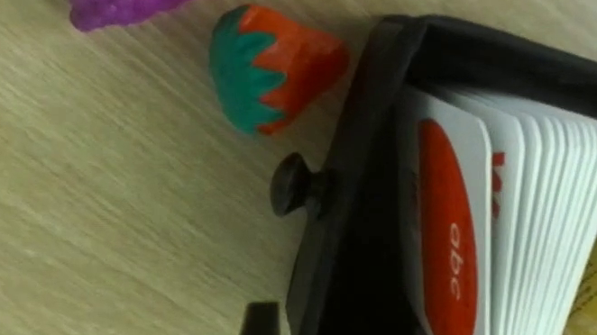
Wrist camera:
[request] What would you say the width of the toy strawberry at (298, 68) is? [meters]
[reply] Roughly 0.042 meters.
